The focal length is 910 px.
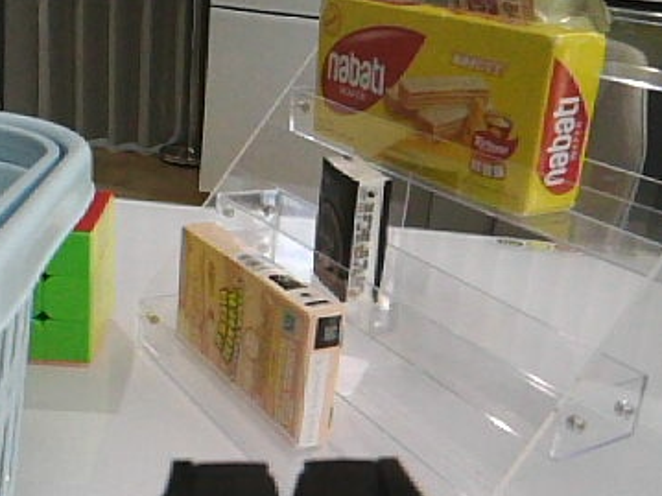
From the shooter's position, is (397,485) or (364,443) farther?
(364,443)

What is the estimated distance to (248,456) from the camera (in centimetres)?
49.0

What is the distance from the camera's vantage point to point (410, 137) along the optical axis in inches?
20.85

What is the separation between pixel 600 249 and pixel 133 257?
425mm

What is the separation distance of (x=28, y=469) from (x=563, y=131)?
0.318 m

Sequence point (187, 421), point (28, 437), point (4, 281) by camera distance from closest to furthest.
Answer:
point (4, 281)
point (28, 437)
point (187, 421)

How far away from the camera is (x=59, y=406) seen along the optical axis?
1.695 ft

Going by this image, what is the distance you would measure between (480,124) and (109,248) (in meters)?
0.270

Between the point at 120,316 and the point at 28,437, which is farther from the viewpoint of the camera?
the point at 120,316

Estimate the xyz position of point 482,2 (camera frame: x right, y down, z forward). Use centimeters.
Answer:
(8.2, -13.4, 51.3)

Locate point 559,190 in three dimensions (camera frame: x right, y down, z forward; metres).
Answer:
(0.115, -0.029, 0.471)

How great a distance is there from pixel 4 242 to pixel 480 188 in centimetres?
30.0

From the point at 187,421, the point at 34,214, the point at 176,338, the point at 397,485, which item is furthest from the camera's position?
the point at 176,338

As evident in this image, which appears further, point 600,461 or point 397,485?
point 600,461

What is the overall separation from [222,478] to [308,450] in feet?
1.317

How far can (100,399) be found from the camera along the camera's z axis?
20.83 inches

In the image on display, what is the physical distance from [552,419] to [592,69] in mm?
183

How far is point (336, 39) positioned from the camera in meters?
0.577

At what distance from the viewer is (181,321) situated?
59.6 centimetres

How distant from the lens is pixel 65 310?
1.808 feet

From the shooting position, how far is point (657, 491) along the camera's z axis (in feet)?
1.678

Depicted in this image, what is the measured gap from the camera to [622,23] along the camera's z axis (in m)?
0.487

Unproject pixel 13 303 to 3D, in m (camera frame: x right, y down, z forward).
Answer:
(-0.085, 0.015, 0.240)
